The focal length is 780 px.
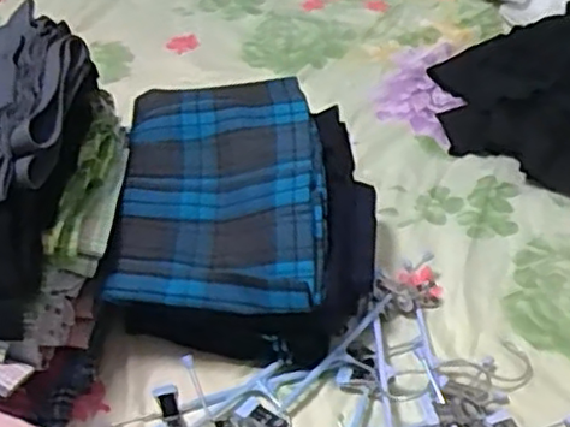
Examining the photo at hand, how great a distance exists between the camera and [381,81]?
1.036 m

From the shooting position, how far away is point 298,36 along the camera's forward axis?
3.717 feet

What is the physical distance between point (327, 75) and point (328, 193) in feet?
1.210

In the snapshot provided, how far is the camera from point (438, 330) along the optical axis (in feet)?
2.452

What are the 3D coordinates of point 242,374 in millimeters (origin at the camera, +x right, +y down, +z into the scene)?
(-39, 147, 713)

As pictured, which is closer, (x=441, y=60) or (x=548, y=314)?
(x=548, y=314)

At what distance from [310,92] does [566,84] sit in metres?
0.307

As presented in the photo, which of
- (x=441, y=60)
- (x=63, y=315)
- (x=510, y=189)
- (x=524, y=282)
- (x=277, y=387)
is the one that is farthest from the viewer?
(x=441, y=60)

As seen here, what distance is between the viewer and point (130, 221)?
0.705m

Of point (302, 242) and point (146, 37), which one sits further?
point (146, 37)

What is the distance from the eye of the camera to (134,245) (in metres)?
0.690

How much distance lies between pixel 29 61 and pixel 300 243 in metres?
0.277

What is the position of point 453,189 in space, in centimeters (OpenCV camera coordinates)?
(18.8, -2.7, 89.0)

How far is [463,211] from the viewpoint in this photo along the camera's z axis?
0.866 meters

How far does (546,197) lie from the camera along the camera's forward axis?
877 millimetres

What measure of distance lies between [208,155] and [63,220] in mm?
188

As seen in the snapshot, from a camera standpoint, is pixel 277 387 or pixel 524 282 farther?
pixel 524 282

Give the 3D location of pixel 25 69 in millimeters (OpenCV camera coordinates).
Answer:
(-217, -121, 636)

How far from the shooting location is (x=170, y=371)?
0.713 meters

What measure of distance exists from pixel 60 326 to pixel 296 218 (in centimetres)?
22.2

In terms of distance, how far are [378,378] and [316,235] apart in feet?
0.441

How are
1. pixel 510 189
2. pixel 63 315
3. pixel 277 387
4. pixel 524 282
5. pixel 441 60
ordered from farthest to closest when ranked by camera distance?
pixel 441 60 > pixel 510 189 > pixel 524 282 > pixel 277 387 > pixel 63 315

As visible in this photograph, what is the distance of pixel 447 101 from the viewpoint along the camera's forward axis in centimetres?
100.6
